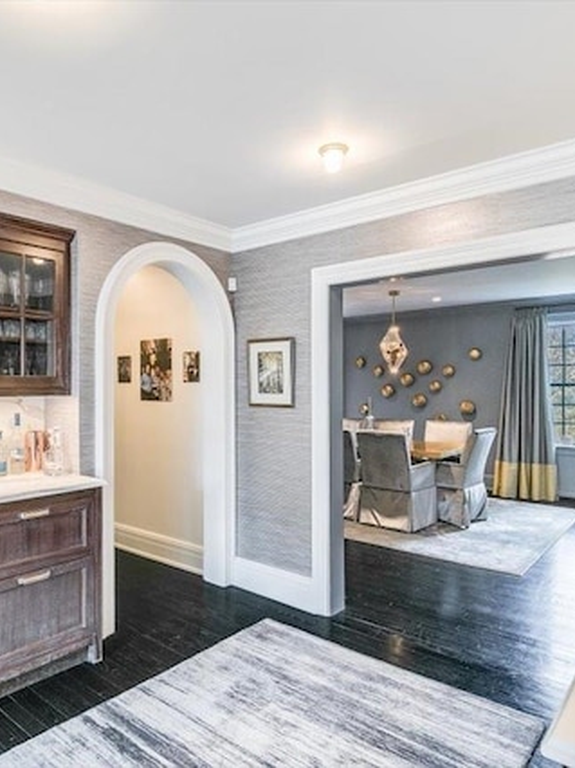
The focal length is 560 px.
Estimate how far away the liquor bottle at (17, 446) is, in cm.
321.1
